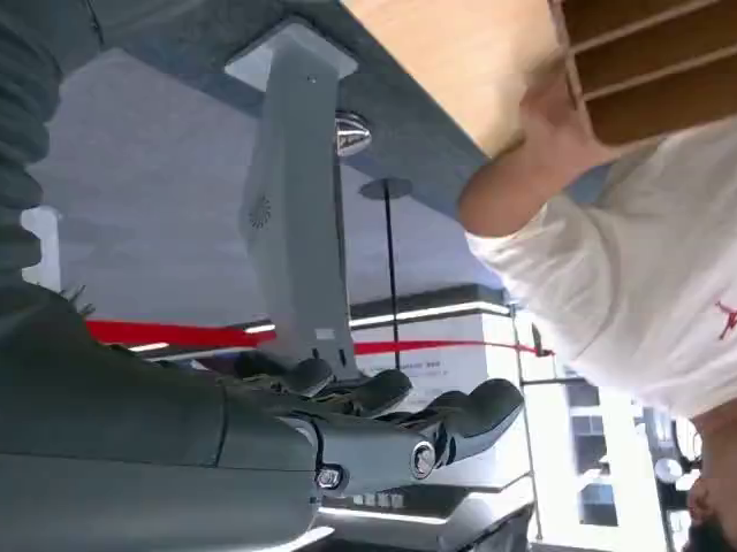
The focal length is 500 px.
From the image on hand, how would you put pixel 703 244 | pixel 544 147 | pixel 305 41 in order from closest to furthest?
pixel 544 147 → pixel 703 244 → pixel 305 41

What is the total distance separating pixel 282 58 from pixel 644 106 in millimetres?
1391

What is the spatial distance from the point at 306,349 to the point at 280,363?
0.250 feet

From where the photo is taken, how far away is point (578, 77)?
230mm

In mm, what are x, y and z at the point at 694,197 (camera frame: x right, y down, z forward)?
(421, -102, 635)

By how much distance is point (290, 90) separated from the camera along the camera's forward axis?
1429 mm

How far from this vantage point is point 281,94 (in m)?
1.423

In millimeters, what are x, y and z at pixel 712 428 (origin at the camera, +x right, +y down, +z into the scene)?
(469, 208, 668)

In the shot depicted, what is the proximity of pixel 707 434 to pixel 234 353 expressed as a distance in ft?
3.338

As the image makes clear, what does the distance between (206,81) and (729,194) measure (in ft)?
4.988

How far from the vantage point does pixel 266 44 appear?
1.442 m

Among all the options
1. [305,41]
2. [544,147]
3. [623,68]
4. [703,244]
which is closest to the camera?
[623,68]

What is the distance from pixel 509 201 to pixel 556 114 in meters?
0.187

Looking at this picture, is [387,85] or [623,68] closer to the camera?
[623,68]

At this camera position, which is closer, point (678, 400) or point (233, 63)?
point (678, 400)

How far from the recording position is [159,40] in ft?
4.719

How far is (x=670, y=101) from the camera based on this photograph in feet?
0.764

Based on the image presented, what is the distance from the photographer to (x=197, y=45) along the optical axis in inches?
57.92

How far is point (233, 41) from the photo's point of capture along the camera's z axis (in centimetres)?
146.7

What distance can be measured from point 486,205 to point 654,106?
14.72 inches

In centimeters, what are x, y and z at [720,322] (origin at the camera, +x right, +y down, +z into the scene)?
(44.7, 5.9, 62.3)

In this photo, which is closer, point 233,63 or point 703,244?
point 703,244

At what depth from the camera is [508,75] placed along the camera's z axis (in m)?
0.424
